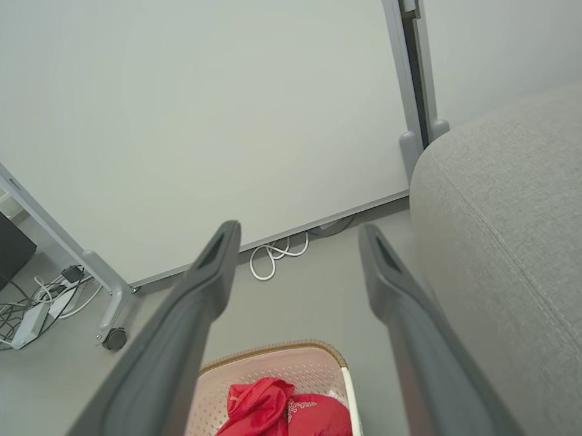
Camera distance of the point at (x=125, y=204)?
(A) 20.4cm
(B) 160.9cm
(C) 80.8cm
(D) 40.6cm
(C)

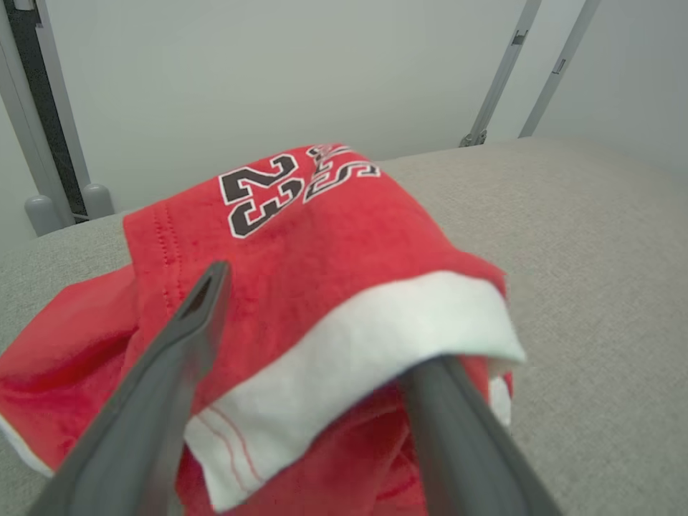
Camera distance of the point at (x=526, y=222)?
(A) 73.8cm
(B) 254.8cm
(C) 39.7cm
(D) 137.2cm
(C)

